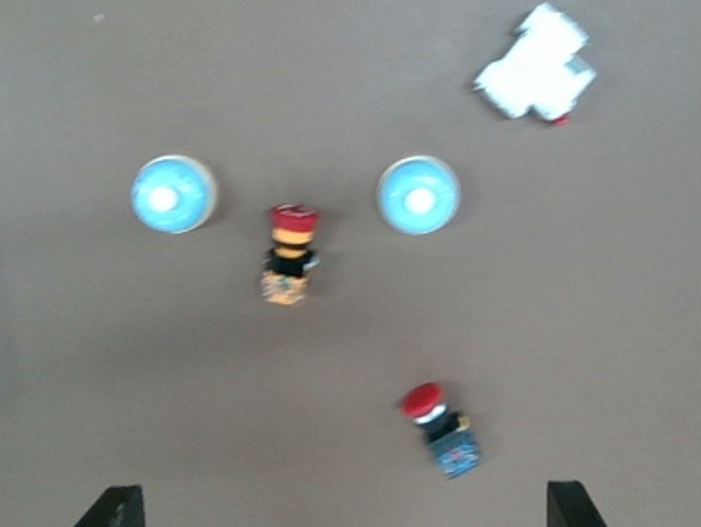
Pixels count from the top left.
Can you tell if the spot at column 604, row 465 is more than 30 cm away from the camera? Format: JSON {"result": true}
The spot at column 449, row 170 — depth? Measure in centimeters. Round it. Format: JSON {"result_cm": 56}
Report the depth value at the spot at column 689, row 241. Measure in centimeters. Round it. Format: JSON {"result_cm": 56}
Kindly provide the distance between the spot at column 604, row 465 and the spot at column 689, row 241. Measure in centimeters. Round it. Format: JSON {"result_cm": 22}
